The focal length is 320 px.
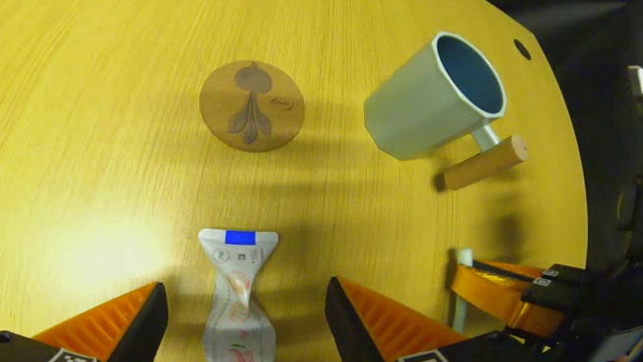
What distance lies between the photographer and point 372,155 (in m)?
0.261

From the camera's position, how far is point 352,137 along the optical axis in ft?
0.847

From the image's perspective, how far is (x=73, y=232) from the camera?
0.501 feet

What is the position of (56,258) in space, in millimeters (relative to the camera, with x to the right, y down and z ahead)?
(-163, 62, 142)

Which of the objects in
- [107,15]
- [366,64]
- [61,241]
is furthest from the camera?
[366,64]

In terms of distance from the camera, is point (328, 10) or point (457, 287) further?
point (328, 10)

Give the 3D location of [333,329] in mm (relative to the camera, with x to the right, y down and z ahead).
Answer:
(10, 82, 140)

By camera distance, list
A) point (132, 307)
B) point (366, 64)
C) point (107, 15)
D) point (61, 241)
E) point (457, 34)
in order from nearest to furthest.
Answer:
1. point (132, 307)
2. point (61, 241)
3. point (107, 15)
4. point (366, 64)
5. point (457, 34)

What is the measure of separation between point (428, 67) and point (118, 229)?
0.232 m

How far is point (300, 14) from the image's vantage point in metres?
0.283

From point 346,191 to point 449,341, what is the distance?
0.159 meters

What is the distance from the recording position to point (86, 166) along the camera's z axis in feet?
0.545

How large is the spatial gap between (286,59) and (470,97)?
0.160 m

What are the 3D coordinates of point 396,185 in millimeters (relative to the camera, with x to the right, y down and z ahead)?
(64, 5, 262)

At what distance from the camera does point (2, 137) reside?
137mm

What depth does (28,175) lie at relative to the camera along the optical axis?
0.144 meters

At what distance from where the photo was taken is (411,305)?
237 mm

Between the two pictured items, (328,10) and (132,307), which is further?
(328,10)

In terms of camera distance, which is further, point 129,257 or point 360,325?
point 129,257

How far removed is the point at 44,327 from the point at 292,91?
277mm

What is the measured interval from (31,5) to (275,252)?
0.350 metres

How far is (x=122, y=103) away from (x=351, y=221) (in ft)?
0.645

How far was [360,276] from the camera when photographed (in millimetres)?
225
